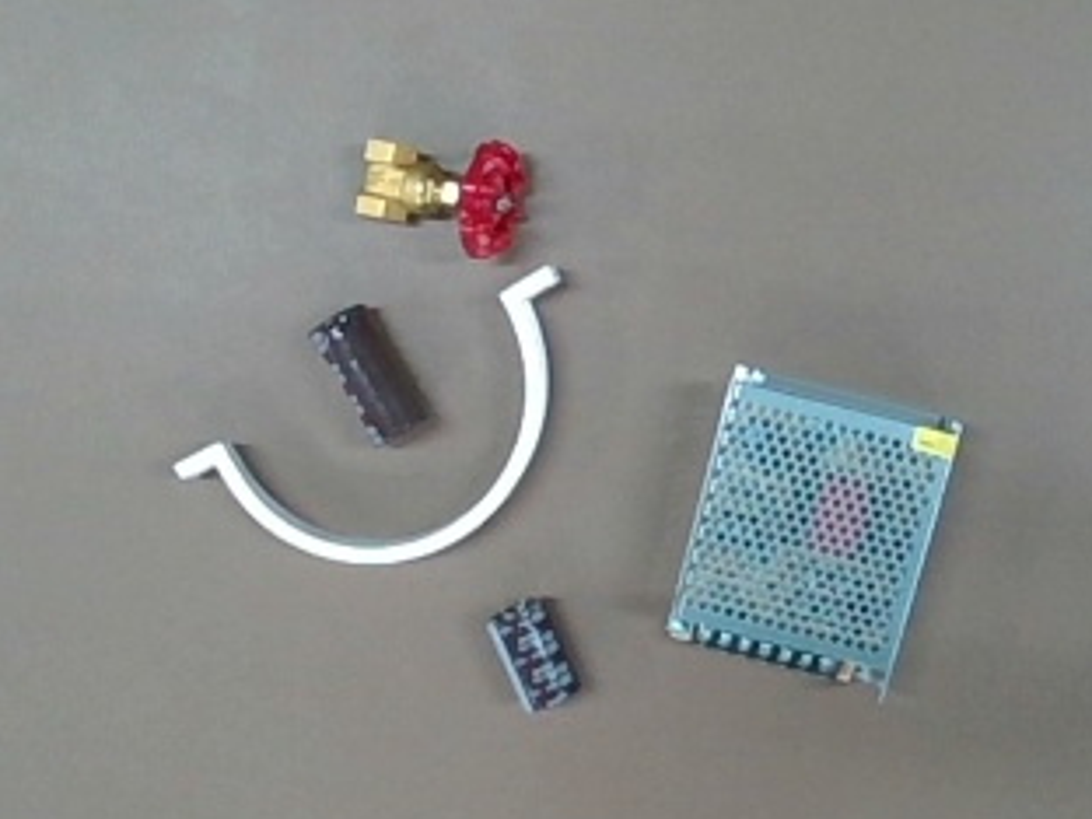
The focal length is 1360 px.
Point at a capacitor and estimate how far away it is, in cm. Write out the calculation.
Position in the image: (365, 372)
Endpoints: (336, 311), (414, 440)
Span in pixels = √((414 - 336)² + (440 - 311)²) = 151 px
True span ≈ 6.8 cm
Distance from the camera = focal length × true span / span in pixels = 1360 × 6.8 / 151 = 61.2 cm
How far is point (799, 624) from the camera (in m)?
0.610
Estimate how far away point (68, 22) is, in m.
0.627
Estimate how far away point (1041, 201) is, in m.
0.606
